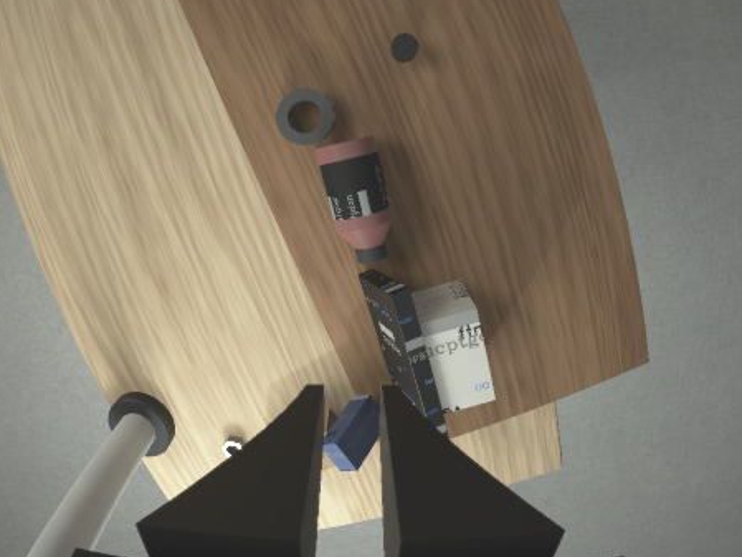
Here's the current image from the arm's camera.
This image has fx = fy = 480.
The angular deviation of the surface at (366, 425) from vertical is 32 deg.
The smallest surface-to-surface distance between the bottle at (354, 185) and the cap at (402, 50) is 7.8 centimetres.
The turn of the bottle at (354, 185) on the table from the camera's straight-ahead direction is 12 deg.
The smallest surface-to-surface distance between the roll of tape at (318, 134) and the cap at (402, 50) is 7.5 centimetres.
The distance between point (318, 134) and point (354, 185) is 6.8 centimetres.
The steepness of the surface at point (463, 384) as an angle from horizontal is 0 deg.
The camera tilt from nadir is 17 deg.
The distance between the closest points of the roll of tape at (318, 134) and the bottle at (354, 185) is 0.6 centimetres.
